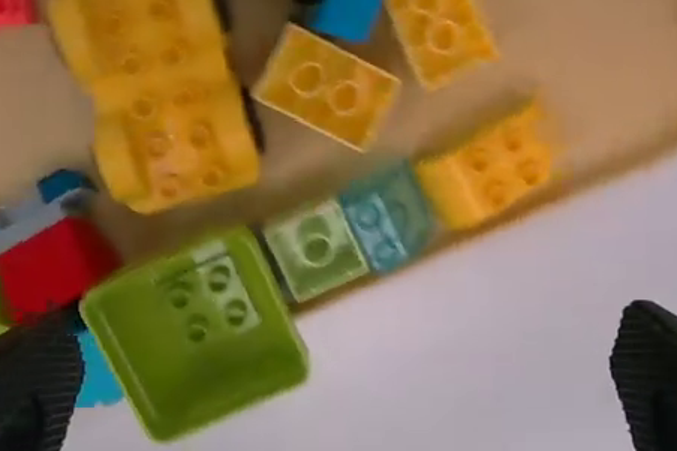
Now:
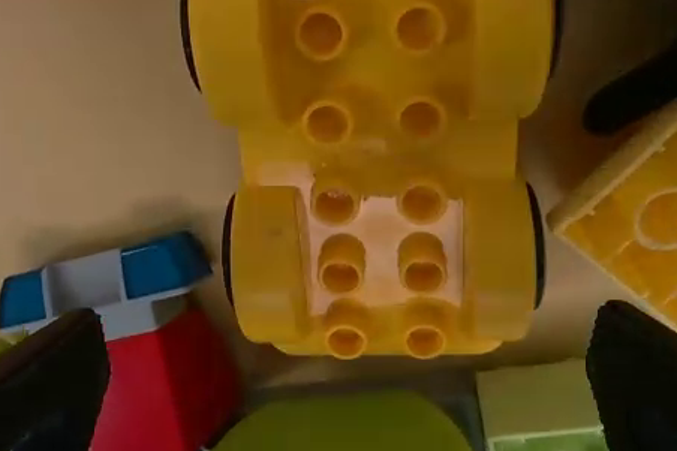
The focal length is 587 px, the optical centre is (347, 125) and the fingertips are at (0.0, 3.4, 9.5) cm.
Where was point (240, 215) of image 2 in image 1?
[98, 131]
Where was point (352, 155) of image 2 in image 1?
[147, 84]
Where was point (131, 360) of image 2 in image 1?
[51, 238]
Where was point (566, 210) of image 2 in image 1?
[259, 87]
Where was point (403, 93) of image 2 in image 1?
[161, 45]
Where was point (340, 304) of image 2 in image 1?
[163, 171]
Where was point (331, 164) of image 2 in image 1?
[137, 90]
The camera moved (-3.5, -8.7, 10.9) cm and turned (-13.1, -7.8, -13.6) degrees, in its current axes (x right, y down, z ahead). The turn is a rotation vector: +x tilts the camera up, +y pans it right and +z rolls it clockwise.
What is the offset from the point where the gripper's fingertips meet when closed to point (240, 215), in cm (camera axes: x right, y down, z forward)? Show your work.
In image 1: (98, 131)
Lens distortion: small
With the camera's turn undone = (98, 131) rotated by (13.1, 7.8, 13.6) degrees = (202, -51)
Shift in y = -51 − 215 = -266 px
Pixels from centre = -51 − 125 = -176 px
Depth = (focal length × move down − pixels from centre × move ahead) ÷ shift = (587 × (-8.7) − (-176) × 10.9) ÷ (-266) = (-5106.9 − (-1918.4)) ÷ (-266) = -3188.5 ÷ (-266) = 12.0 cm
Right of the camera = (x − centre x) × depth ÷ focal length = (240 − 347) × 12.0 ÷ 587 = -2.2 cm
Down from the camera = (y − centre y) × depth ÷ focal length = (215 − 125) × 12.0 ÷ 587 = 1.8 cm
From the fingertips = (right, down, depth) − fingertips = (-2.2, 1.8, 12.0) − (0.0, 3.4, 9.5) = (-2.2, -1.6, 2.5) cm
Would the fingertips close on that exact spot? no
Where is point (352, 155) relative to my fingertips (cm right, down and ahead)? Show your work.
In image 1: (147, 84)
Lens distortion: small
With the camera's turn undone = (147, 84) rotated by (13.1, 7.8, 13.6) degrees = (256, -89)
Shift in y = -89 − 155 = -244 px
Pixels from centre = -89 − 125 = -214 px
Depth = (focal length × move down − pixels from centre × move ahead) ÷ shift = (587 × (-8.7) − (-214) × 10.9) ÷ (-244) = (-5106.9 − (-2332.6)) ÷ (-244) = -2774.3 ÷ (-244) = 11.4 cm
Right of the camera = (x − centre x) × depth ÷ focal length = (352 − 347) × 11.4 ÷ 587 = 0.1 cm
Down from the camera = (y − centre y) × depth ÷ focal length = (155 − 125) × 11.4 ÷ 587 = 0.6 cm
From the fingertips = (right, down, depth) − fingertips = (0.1, 0.6, 11.4) − (0.0, 3.4, 9.5) = (0.1, -2.8, 1.9) cm
Would the fingertips close on that exact spot? no
